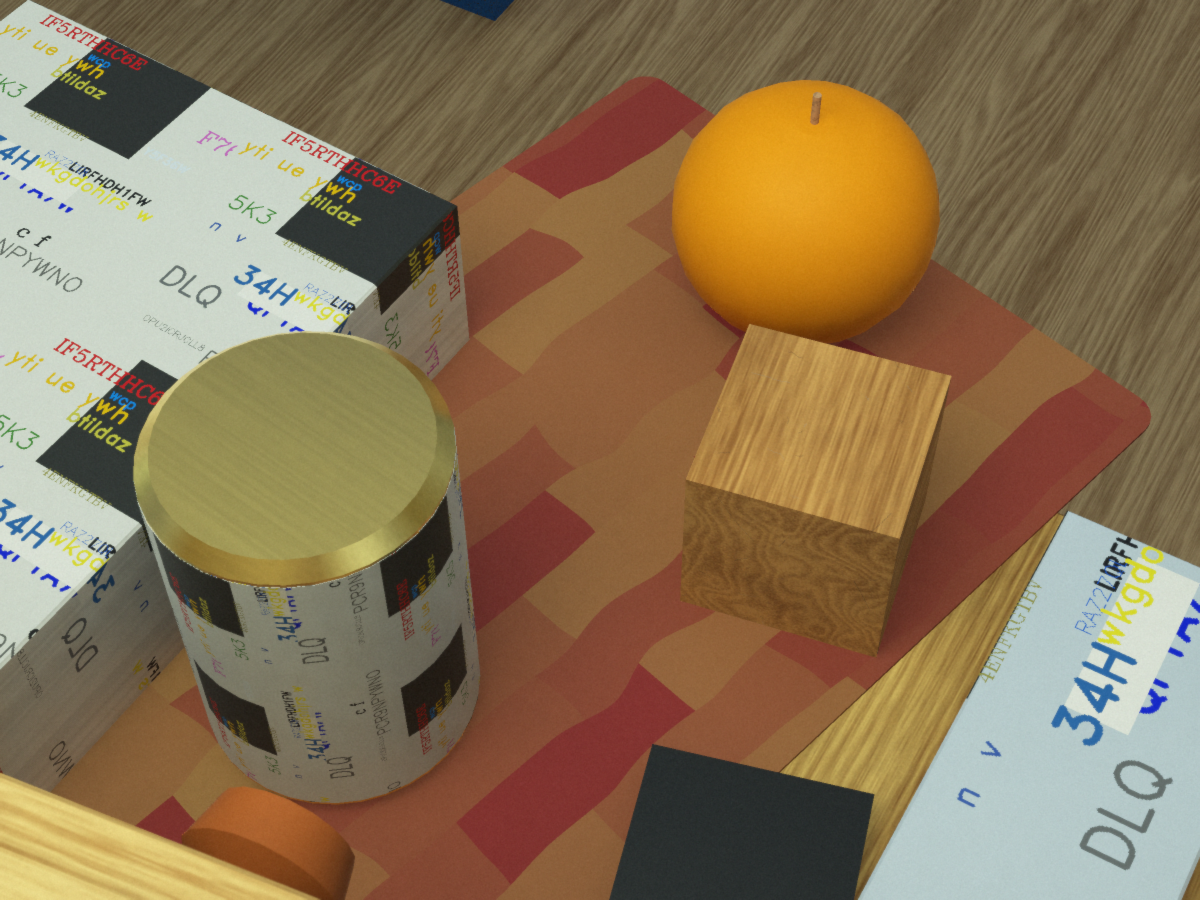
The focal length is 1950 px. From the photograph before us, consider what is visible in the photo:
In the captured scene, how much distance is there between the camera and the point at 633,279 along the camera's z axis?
2.055 ft

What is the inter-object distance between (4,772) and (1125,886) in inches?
10.72

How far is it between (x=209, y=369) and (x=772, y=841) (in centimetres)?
18.4

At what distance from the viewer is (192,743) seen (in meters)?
0.524

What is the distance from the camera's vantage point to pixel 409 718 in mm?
488

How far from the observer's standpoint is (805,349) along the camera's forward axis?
0.533 metres

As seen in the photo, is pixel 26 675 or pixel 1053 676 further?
pixel 26 675

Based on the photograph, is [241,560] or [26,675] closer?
[241,560]

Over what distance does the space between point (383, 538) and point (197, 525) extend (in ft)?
0.136

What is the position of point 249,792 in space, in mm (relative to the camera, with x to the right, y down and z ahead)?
(-54, 53, 302)

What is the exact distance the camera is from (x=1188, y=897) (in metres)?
0.496

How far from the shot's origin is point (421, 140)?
1669 mm

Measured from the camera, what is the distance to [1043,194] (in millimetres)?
1625

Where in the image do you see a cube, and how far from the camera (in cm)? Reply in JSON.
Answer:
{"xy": [810, 488], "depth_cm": 50.4}

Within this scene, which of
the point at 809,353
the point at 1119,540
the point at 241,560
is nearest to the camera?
the point at 241,560

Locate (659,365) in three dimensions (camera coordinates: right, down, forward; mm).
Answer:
(18, -26, 604)

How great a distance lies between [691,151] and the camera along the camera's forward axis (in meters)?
0.582

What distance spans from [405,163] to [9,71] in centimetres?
106.0
